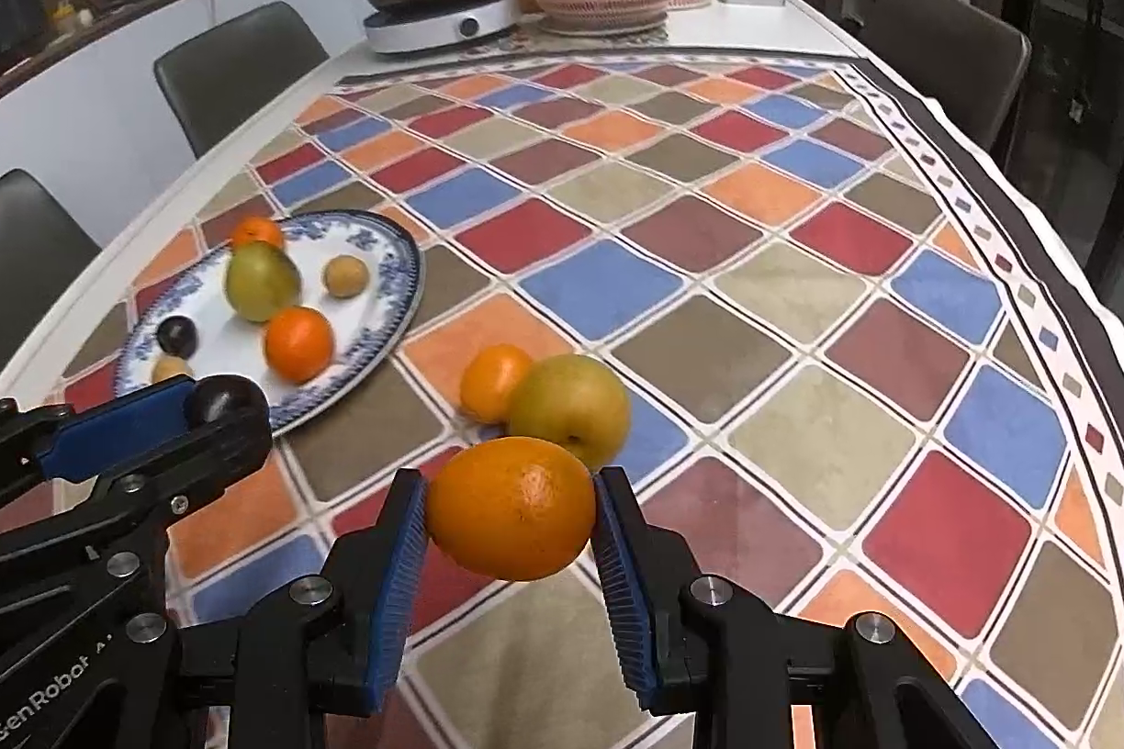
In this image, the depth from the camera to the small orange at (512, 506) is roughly 10.3 centimeters.
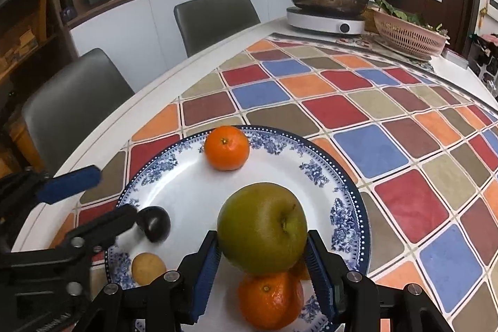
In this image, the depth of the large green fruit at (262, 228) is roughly 9.3 centimeters.
